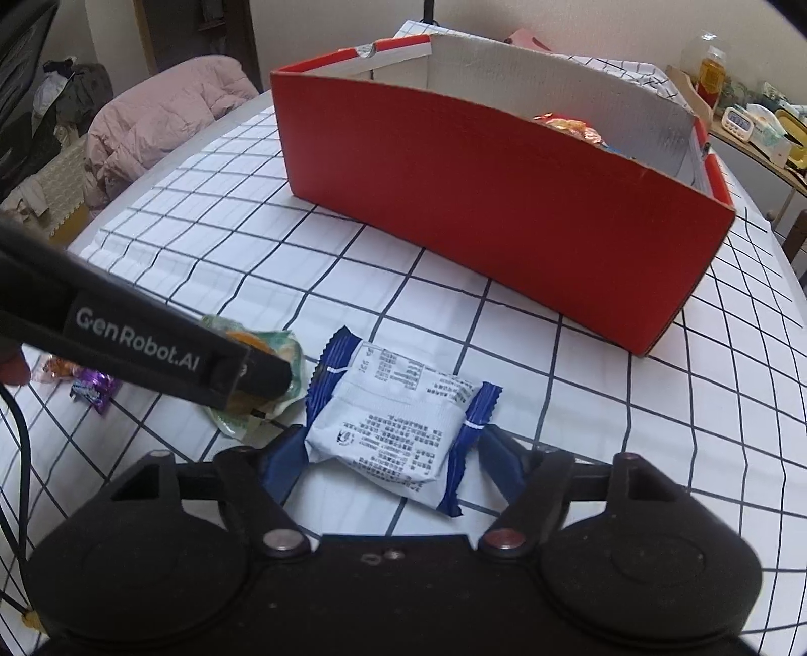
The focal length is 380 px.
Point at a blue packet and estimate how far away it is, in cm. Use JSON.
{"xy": [402, 422], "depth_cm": 15.5}
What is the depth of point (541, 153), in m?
0.141
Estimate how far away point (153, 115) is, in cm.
69.8
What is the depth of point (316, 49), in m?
0.897
